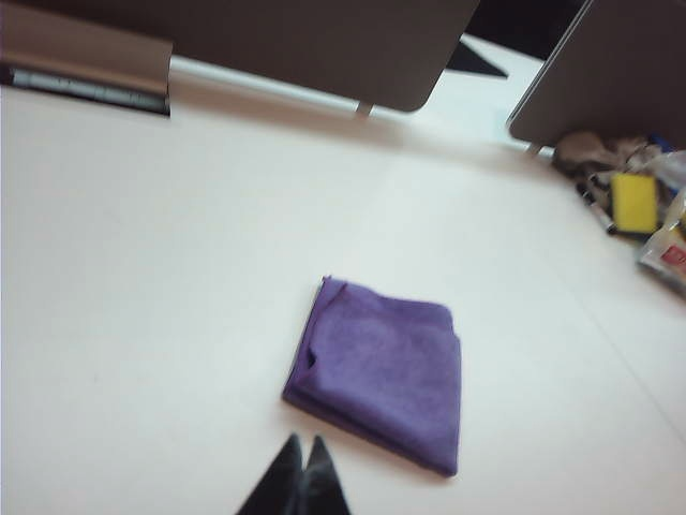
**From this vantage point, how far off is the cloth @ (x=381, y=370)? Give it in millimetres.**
approximately 426 millimetres

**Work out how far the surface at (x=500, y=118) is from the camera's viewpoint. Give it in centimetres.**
approximately 108.0 centimetres

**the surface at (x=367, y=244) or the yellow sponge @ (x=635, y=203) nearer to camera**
the surface at (x=367, y=244)

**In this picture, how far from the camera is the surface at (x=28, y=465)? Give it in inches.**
approximately 11.3 inches

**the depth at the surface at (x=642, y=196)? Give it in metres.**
approximately 0.868 metres

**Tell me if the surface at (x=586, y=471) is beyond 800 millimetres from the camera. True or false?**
false

